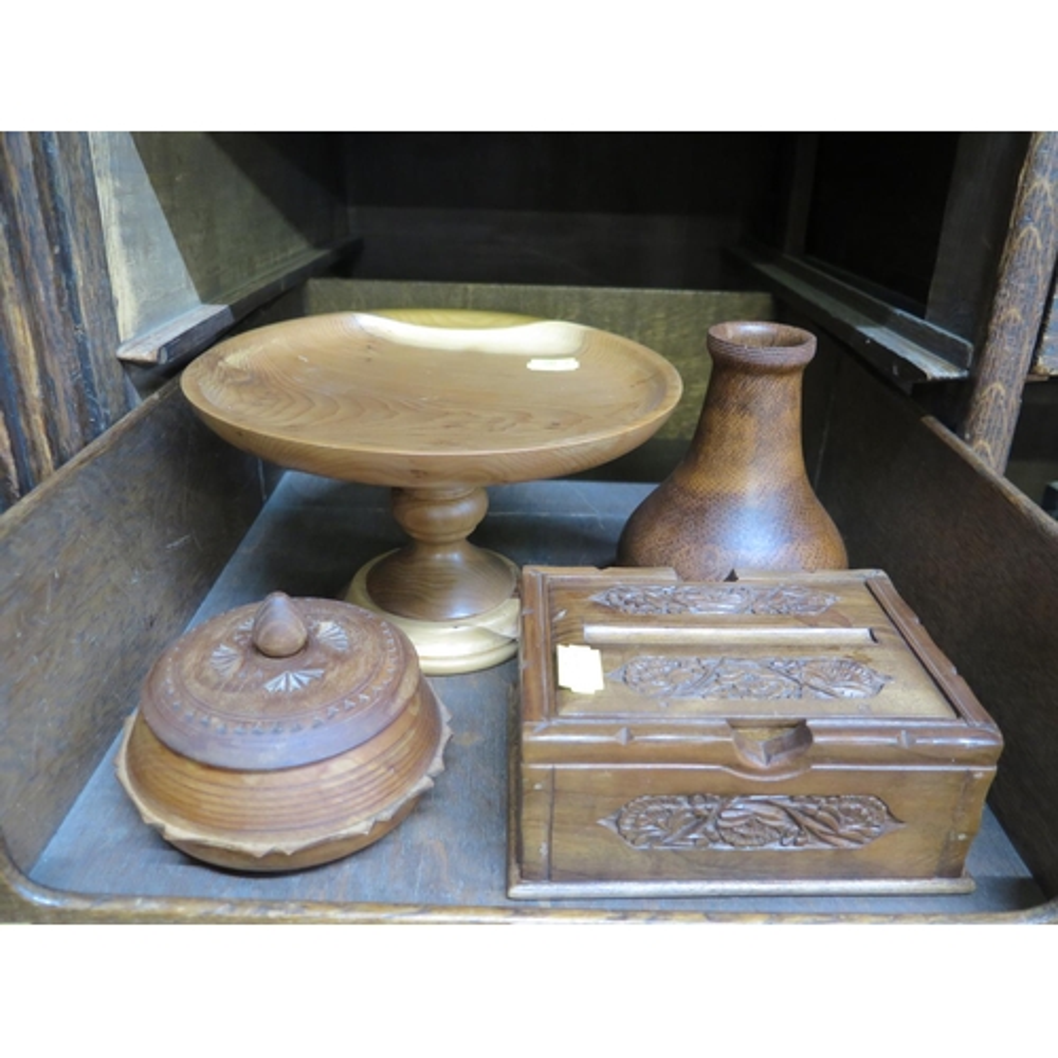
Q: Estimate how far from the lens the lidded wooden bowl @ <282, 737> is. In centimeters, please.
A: 53.3
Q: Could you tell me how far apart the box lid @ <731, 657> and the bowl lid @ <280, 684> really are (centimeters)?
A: 19.5
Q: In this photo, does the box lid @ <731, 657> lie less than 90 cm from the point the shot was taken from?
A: yes
